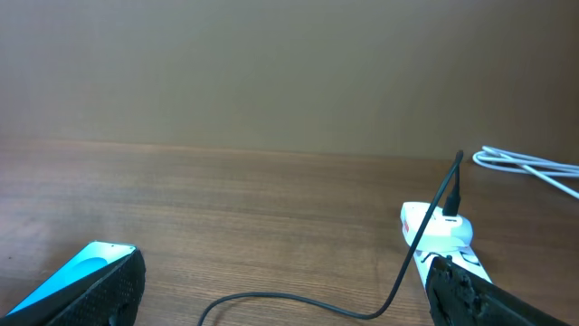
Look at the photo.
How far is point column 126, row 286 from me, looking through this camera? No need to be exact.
Point column 126, row 286 sits about 84 mm away.
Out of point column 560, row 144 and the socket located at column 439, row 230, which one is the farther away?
Farther: point column 560, row 144
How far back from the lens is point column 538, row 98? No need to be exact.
Around 541 mm.
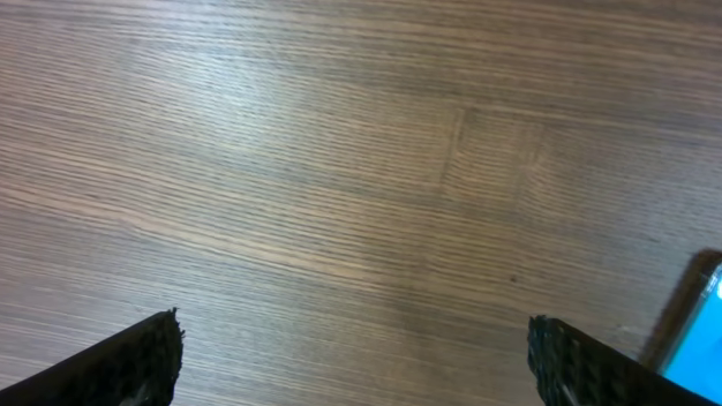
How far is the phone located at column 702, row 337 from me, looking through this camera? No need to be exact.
The phone located at column 702, row 337 sits about 176 mm away.
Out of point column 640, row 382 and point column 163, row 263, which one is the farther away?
Farther: point column 163, row 263
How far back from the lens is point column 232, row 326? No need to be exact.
Around 211 mm.
